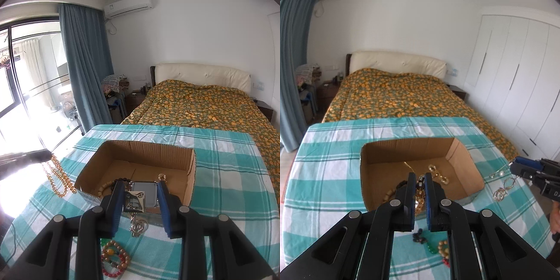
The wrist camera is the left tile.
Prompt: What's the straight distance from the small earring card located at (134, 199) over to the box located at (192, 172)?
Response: 9.0 inches

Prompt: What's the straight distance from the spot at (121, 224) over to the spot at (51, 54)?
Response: 121.5 inches

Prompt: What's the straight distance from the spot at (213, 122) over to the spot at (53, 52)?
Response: 119.9 inches

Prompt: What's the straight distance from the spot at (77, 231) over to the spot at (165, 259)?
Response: 9.7 inches

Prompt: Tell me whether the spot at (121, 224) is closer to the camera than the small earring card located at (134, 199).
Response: No

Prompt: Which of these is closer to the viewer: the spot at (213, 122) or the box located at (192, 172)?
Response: The closer one is the box located at (192, 172).

